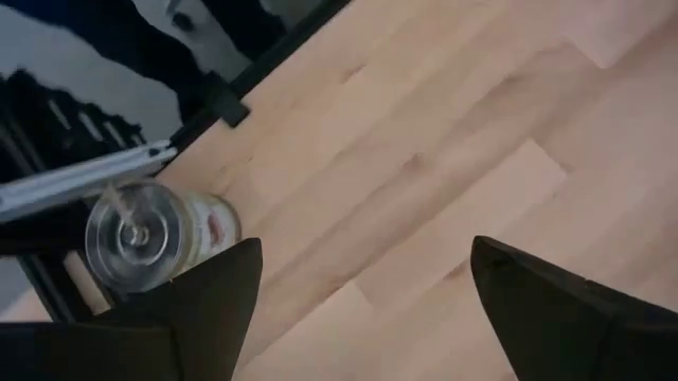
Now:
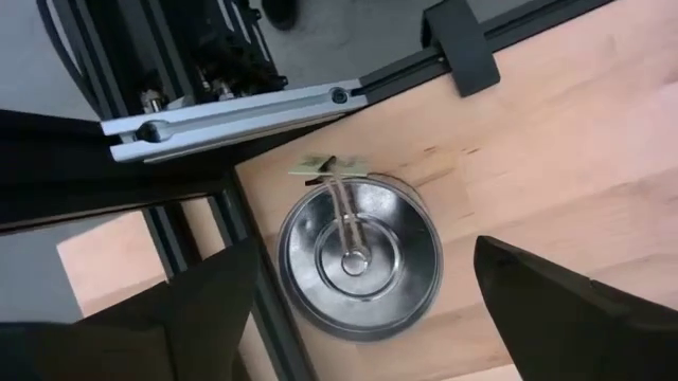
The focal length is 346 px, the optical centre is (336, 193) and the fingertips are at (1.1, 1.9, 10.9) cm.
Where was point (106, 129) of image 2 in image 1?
out of view
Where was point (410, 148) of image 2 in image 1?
[212, 171]
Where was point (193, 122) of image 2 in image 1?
[33, 189]
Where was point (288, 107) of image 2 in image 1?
[114, 166]
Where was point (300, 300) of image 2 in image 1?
[111, 280]
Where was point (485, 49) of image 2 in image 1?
[234, 97]
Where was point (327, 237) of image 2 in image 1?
[118, 230]
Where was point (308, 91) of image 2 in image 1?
[128, 154]
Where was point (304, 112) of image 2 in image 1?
[126, 167]
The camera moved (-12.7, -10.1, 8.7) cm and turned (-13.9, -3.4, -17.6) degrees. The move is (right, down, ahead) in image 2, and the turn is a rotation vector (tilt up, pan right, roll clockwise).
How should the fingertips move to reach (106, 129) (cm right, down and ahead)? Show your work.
In image 1: out of view, so can't triangulate
Estimated depth ≈ 15.4 cm
Right of the camera = (x − centre x) × depth ÷ focal length = (106 − 336) × 15.4 ÷ 346 = -10.2 cm
Down from the camera = (y − centre y) × depth ÷ focal length = (129 − 193) × 15.4 ÷ 346 = -2.8 cm
Offset = (right, down, depth) − fingertips = (-10.2, -2.8, 15.4) − (1.1, 1.9, 10.9) = (-11.3, -4.7, 4.5) cm
Between the fingers? no
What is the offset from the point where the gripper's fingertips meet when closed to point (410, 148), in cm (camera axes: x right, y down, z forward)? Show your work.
In image 1: (212, 171)
Lens distortion: small
Without the rotation = (212, 171) rotated by (13.9, 3.4, 17.6) degrees = (254, 50)
Parallax in x = 254 − 410 = -156 px
Pixels from centre = 254 − 336 = -82 px
Depth = (focal length × move right − pixels from centre × move ahead) ÷ parallax = (346 × (-12.7) − (-82) × 8.7) ÷ (-156) = (-4394.2 − (-713.4)) ÷ (-156) = -3680.8 ÷ (-156) = 23.6 cm
Right of the camera = (x − centre x) × depth ÷ focal length = (410 − 336) × 23.6 ÷ 346 = 5.0 cm
Down from the camera = (y − centre y) × depth ÷ focal length = (148 − 193) × 23.6 ÷ 346 = -3.1 cm
Offset = (right, down, depth) − fingertips = (5.0, -3.1, 23.6) − (1.1, 1.9, 10.9) = (3.9, -5.0, 12.7) cm
Between the fingers? no
